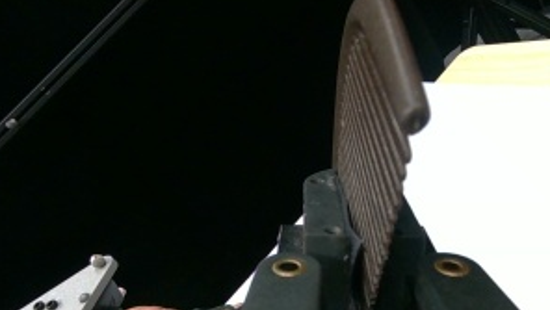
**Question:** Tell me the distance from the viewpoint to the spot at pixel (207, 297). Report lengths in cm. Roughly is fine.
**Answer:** Depth: 126 centimeters.

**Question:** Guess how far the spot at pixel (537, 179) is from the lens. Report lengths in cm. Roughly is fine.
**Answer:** 32 centimeters or so.

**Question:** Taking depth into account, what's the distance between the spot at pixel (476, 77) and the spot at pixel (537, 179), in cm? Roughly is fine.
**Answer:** Estimated: 24 centimeters.

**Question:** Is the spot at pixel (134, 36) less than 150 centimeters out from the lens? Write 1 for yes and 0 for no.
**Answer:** 1

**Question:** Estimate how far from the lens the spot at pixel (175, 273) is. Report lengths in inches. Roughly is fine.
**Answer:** I'd say 48 inches.

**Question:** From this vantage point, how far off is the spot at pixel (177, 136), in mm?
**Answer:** Its depth is about 1150 millimeters.

